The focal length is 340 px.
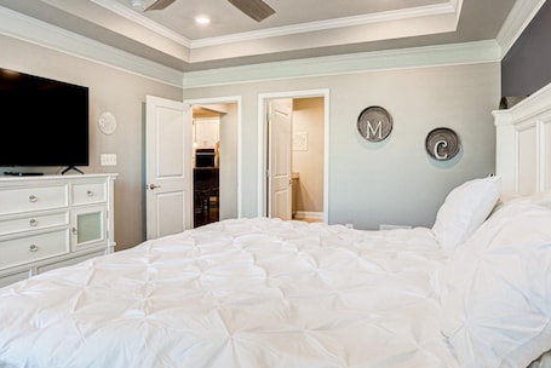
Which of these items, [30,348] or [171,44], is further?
[171,44]

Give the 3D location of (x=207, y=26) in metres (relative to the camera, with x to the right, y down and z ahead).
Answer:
(-0.73, -1.72, 3.60)

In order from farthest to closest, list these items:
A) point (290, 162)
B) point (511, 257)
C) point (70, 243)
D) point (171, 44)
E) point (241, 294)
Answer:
1. point (290, 162)
2. point (171, 44)
3. point (70, 243)
4. point (241, 294)
5. point (511, 257)

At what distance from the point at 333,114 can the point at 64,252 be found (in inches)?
119

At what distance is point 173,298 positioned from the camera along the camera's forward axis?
1.26m

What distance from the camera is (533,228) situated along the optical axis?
3.22ft

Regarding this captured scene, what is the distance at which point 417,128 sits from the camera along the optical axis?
12.2 ft

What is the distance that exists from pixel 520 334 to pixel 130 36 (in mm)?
3734

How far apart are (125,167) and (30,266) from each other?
4.96ft

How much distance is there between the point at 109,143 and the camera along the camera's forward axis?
12.3 ft

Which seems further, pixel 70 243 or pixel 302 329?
pixel 70 243

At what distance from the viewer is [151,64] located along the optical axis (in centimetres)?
416

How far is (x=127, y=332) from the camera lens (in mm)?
1023

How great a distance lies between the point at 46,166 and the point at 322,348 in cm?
302

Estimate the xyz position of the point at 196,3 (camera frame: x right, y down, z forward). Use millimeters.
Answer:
(-727, -1678, 3063)

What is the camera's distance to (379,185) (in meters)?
3.88

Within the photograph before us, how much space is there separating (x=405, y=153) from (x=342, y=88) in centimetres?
103

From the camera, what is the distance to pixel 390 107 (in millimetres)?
3775

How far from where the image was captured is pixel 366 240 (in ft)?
7.07

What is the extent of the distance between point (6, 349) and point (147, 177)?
3125 millimetres

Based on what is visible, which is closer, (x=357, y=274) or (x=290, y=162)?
(x=357, y=274)

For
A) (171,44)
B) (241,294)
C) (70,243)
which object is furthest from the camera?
(171,44)

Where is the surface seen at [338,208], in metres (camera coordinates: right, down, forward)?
(0.74, 0.28, 4.05)
